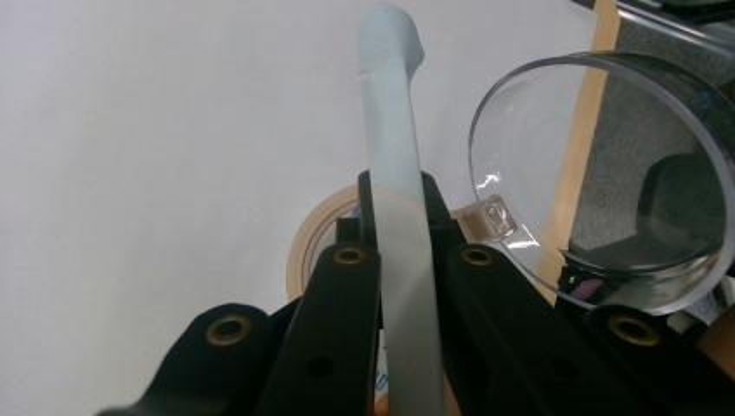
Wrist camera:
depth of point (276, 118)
approximately 26.0 cm
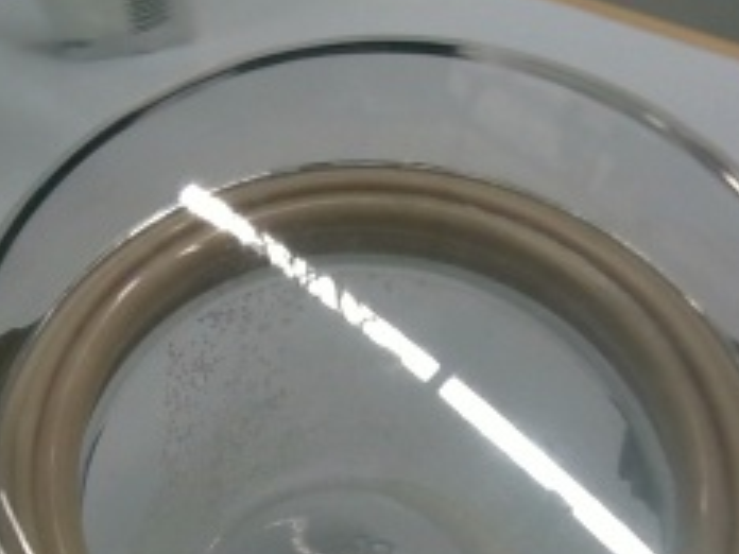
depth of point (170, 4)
approximately 38.4 cm
